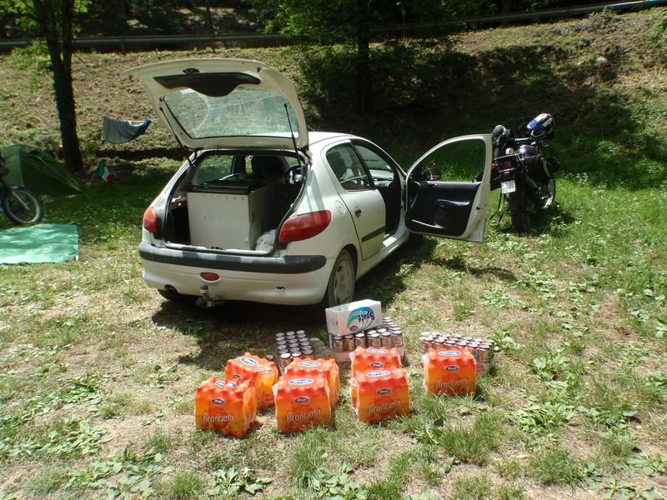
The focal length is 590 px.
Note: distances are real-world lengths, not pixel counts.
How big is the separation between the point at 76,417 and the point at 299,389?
1.51 metres

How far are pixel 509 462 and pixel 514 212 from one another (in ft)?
16.3

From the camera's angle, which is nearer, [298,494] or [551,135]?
[298,494]

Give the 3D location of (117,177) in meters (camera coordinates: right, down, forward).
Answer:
(-4.62, -1.57, 12.67)

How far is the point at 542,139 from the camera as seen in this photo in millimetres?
8508

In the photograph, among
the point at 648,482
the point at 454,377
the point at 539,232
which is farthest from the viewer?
the point at 539,232

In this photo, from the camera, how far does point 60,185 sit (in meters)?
10.9

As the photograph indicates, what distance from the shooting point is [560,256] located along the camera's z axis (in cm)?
666

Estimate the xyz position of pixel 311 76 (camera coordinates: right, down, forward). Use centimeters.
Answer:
(-58, -458, 1555)

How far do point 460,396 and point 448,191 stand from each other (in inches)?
118

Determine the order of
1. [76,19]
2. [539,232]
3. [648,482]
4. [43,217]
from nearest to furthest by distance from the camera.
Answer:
[648,482]
[539,232]
[43,217]
[76,19]

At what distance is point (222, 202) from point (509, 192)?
3828 mm

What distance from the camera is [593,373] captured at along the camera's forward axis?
4.16 meters

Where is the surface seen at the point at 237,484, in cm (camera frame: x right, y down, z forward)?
(-51, 125, 314)

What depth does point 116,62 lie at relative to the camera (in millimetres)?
18203

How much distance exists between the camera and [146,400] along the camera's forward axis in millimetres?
4059

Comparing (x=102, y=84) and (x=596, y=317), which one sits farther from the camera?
(x=102, y=84)

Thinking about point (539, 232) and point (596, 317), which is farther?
point (539, 232)

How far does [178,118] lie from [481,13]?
17111 mm

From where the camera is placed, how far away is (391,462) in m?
3.24

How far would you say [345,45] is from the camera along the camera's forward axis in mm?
14961

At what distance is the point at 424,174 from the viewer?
6.75m

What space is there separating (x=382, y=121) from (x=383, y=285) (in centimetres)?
1012
